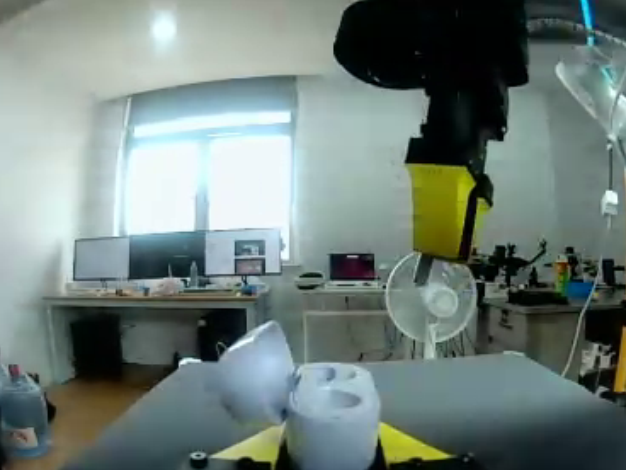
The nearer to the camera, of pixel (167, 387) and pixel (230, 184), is pixel (167, 387).
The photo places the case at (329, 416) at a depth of 0.08 metres.
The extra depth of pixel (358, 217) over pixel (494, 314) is 1.23 metres.
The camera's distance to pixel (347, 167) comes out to 2.88 metres.
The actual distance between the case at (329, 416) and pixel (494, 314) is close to 1.80 metres.
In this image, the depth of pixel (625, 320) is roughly 0.71 metres.
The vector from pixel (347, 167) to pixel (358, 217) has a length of 0.42 metres.
